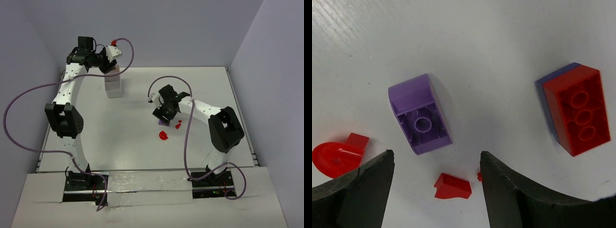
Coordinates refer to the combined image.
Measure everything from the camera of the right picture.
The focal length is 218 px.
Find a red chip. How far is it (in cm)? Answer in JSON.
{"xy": [452, 187], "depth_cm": 20.6}
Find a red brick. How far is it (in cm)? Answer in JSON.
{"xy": [580, 110], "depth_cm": 15.8}
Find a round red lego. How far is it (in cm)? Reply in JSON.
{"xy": [337, 156], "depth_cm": 17.9}
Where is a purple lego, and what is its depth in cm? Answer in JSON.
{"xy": [420, 116], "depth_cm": 16.1}
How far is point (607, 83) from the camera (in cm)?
18.3
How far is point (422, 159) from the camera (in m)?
0.204
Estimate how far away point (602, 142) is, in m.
0.172
